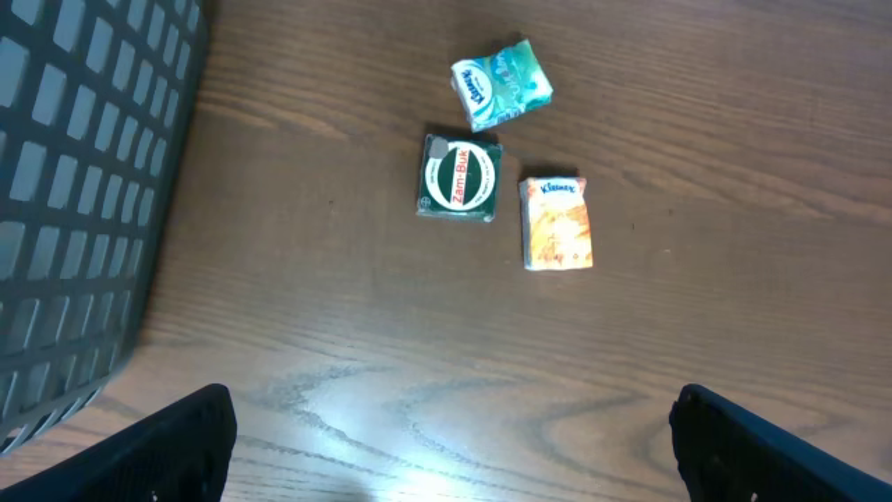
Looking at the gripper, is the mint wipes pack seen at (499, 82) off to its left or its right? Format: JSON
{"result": "right"}
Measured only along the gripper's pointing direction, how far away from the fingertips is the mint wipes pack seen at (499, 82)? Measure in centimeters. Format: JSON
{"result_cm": 30.9}
